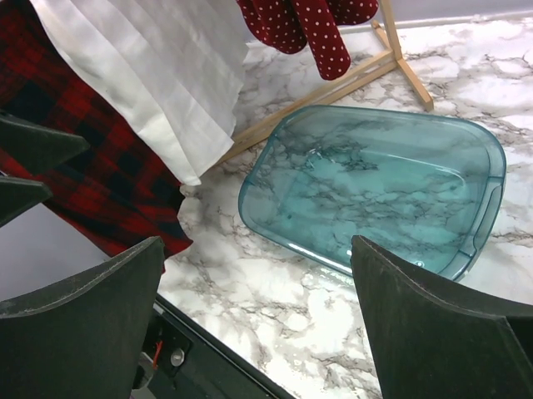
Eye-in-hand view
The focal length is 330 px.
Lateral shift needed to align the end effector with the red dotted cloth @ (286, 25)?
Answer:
27 mm right.
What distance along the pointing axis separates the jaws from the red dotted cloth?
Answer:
298 mm.
